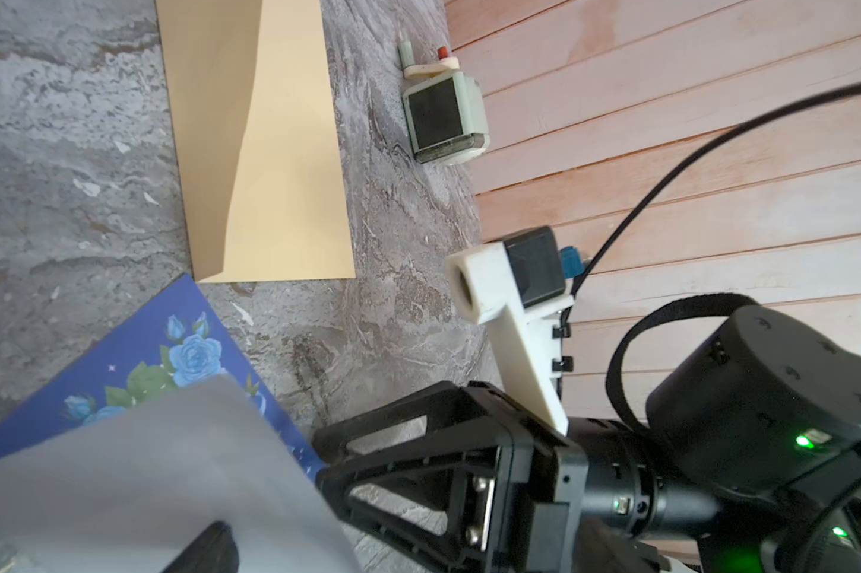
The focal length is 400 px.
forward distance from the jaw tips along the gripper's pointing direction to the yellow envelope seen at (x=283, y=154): 15.1 centimeters.
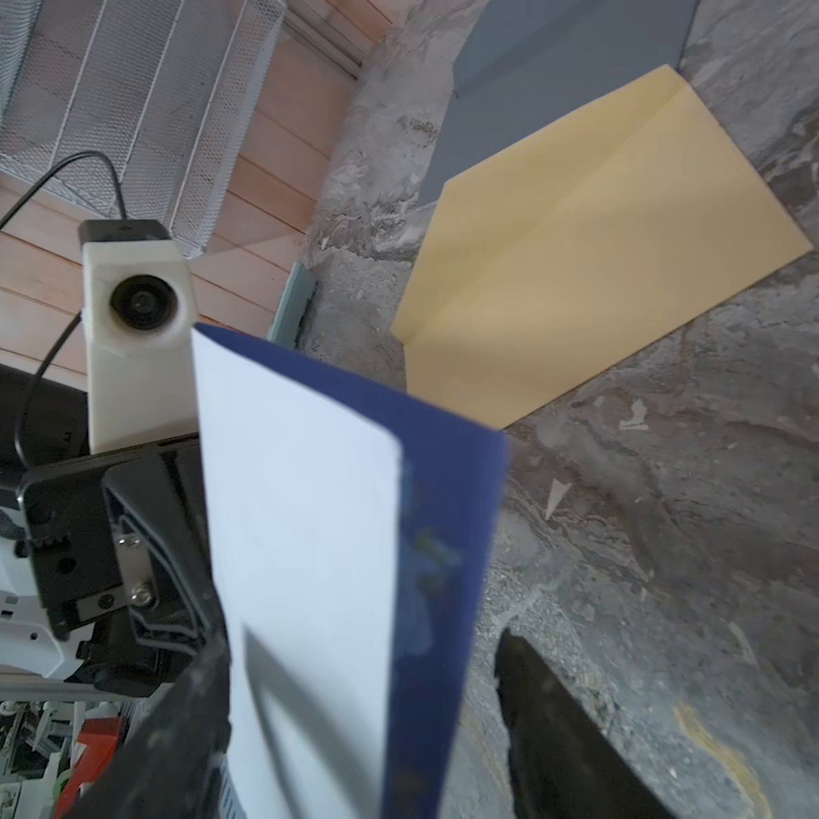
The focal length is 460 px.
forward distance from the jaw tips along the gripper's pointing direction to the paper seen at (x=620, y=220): 18.7 centimeters.
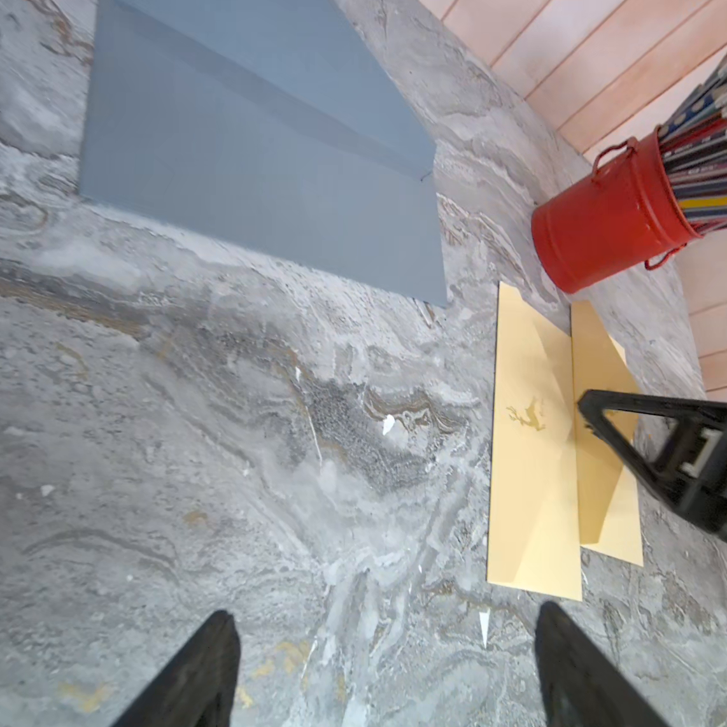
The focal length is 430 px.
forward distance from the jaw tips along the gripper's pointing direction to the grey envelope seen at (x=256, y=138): 20.7 centimeters.
